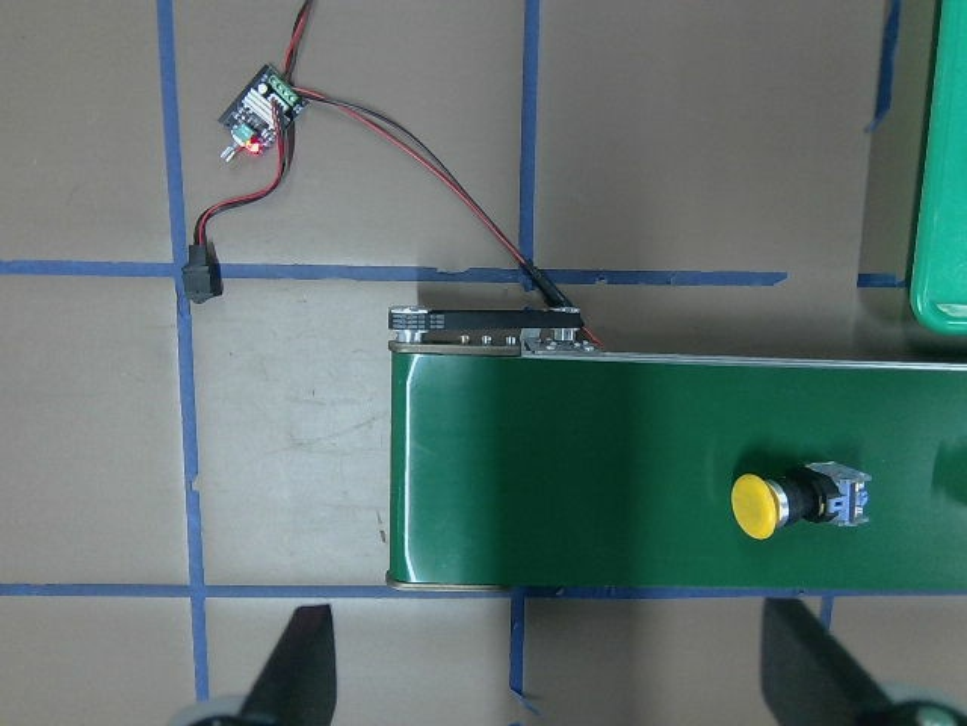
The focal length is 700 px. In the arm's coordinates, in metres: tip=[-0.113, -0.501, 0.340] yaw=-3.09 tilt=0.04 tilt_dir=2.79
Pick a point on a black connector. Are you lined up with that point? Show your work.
Black connector: at (203, 273)
Going straight down, the gripper lands at: (493, 402)
Gap right in the image ≈ -0.190 m
Gap up in the image ≈ 0.082 m
Image right, in the arm's axes = (cos(yaw), sin(yaw)) = (cos(-3.09), sin(-3.09)) = (-0.999, -0.052)
Image up, in the arm's axes = (-sin(yaw), cos(yaw)) = (0.052, -0.999)
Move = gap right × image right + gap up × image up = -0.190 × (-0.999, -0.052) + 0.082 × (0.052, -0.999) = (0.194, -0.072) m
Target = tip + move = (-0.113, -0.501) + (0.194, -0.072) = (0.081, -0.573) m
Length of the move = √(0.194² + (-0.072)²) = 0.207 m
Lined up (within 0.02 m)? 0.207 ≥ 0.02, so no
